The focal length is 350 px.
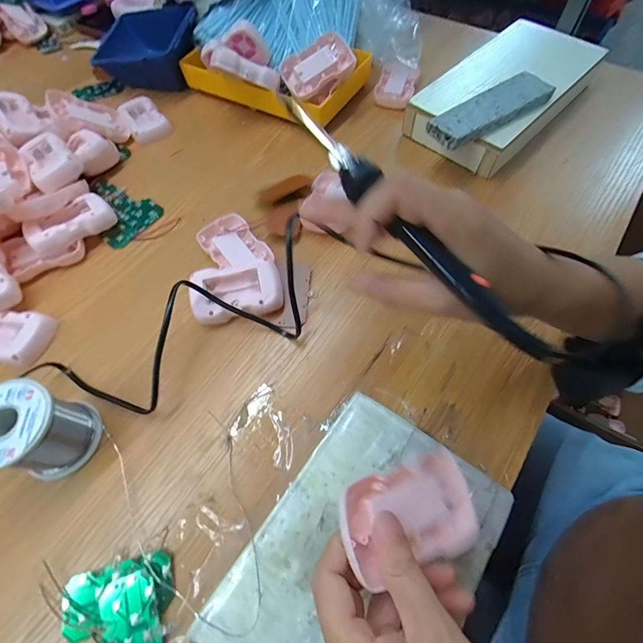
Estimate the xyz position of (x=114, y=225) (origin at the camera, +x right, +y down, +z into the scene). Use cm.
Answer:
(-23.6, -11.0, 39.8)

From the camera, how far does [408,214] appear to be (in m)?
0.174

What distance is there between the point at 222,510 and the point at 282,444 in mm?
64

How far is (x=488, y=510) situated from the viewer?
25.1 cm

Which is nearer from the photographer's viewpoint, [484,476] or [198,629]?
[198,629]

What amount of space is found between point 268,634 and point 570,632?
229 mm

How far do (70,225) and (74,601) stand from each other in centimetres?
33.5

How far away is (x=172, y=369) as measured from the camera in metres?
0.326

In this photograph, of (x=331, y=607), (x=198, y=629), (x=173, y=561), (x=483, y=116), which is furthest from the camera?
(x=483, y=116)

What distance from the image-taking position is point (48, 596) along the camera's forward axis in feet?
0.809

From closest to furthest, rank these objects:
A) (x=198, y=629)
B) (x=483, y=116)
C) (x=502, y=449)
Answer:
1. (x=198, y=629)
2. (x=502, y=449)
3. (x=483, y=116)

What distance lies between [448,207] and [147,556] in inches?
11.98

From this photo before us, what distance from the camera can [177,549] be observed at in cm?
25.7

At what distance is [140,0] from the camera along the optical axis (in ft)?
1.917

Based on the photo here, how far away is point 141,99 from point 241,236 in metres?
0.299

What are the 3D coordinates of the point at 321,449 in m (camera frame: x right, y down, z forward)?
(0.000, 0.102, 0.278)

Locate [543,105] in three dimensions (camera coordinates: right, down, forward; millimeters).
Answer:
(260, -253, 400)

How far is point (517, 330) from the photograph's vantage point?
0.175 meters

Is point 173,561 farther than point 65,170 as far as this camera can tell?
No

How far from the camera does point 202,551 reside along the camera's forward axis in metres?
0.256

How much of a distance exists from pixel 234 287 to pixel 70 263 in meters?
0.194

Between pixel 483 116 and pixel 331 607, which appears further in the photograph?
pixel 483 116

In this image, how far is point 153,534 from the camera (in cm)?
26.2
